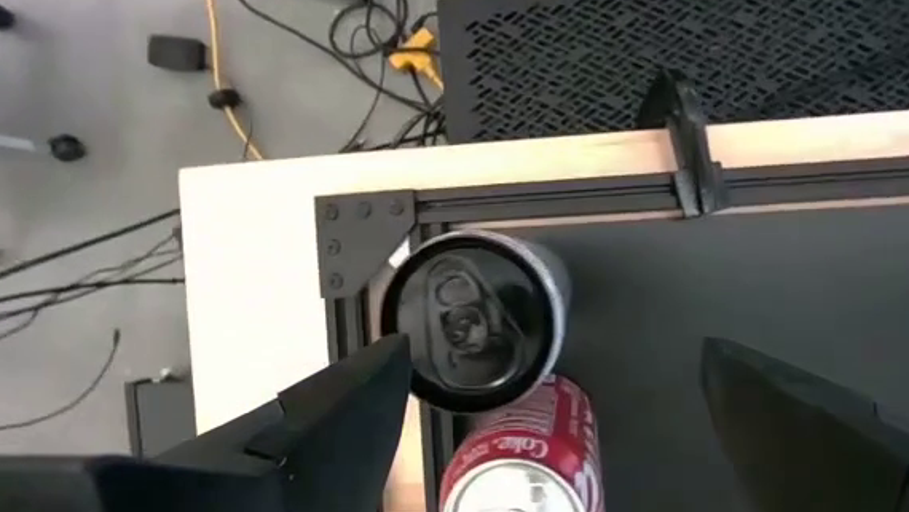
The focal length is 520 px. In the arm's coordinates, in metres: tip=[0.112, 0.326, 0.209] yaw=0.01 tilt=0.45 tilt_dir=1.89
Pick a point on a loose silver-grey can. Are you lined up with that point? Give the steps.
Loose silver-grey can: at (471, 324)
Spot straight below the gripper: (564, 346)
Error right in the picture ~ -0.027 m
Error up in the picture ~ 0.006 m
Picture right, in the arm's axes = (cos(yaw), sin(yaw)) = (cos(0.01), sin(0.01)) = (1.000, 0.010)
Picture up, in the arm's axes = (-sin(yaw), cos(yaw)) = (-0.010, 1.000)
Move = error right * picture right + error up * picture up = -0.027 * (1.000, 0.010) + 0.006 * (-0.010, 1.000) = (-0.027, 0.006) m
Target = tip + move = (0.112, 0.326) + (-0.027, 0.006) = (0.085, 0.332) m
Length of the move = sqrt((-0.027)**2 + 0.006**2) = 0.028 m
Lined up (within 0.02 m)? 0.028 >= 0.02, so no
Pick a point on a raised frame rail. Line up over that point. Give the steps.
Raised frame rail: at (791, 187)
Spot straight below the gripper: (564, 346)
Error right in the picture ~ 0.117 m
Error up in the picture ~ 0.077 m
Picture right, in the arm's axes = (cos(yaw), sin(yaw)) = (cos(0.01), sin(0.01)) = (1.000, 0.010)
Picture up, in the arm's axes = (-sin(yaw), cos(yaw)) = (-0.010, 1.000)
Move = error right * picture right + error up * picture up = 0.117 * (1.000, 0.010) + 0.077 * (-0.010, 1.000) = (0.116, 0.078) m
Target = tip + move = (0.112, 0.326) + (0.116, 0.078) = (0.228, 0.404) m
Length of the move = sqrt(0.116**2 + 0.078**2) = 0.140 m
Already lined up (within 0.02 m)? 0.140 >= 0.02, so no
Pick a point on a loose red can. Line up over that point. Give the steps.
Loose red can: at (512, 482)
Spot straight below the gripper: (564, 346)
Error right in the picture ~ -0.021 m
Error up in the picture ~ -0.051 m
Picture right, in the arm's axes = (cos(yaw), sin(yaw)) = (cos(0.01), sin(0.01)) = (1.000, 0.010)
Picture up, in the arm's axes = (-sin(yaw), cos(yaw)) = (-0.010, 1.000)
Move = error right * picture right + error up * picture up = -0.021 * (1.000, 0.010) + (-0.051) * (-0.010, 1.000) = (-0.020, -0.051) m
Target = tip + move = (0.112, 0.326) + (-0.020, -0.051) = (0.092, 0.275) m
Length of the move = sqrt((-0.020)**2 + (-0.051)**2) = 0.055 m
Already lined up (within 0.02 m)? 0.055 >= 0.02, so no
